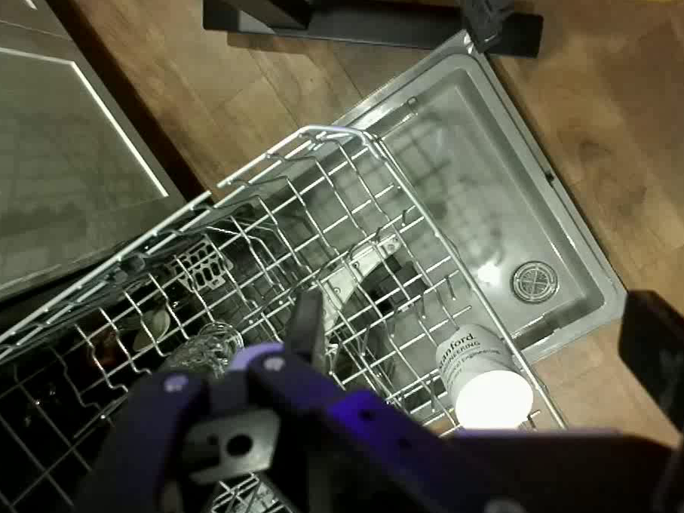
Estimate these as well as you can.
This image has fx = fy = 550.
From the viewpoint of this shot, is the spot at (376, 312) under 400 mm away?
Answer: no
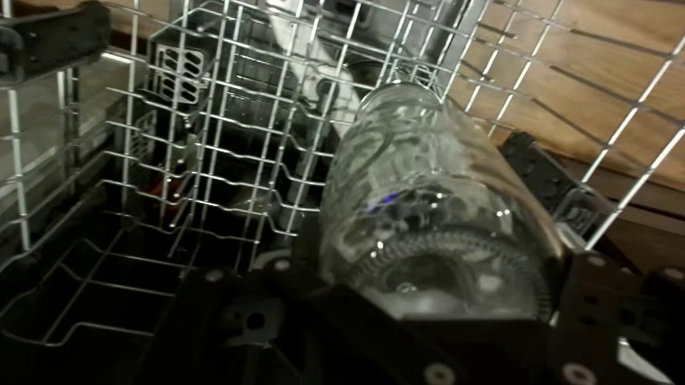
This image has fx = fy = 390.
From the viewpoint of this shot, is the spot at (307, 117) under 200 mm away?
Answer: no
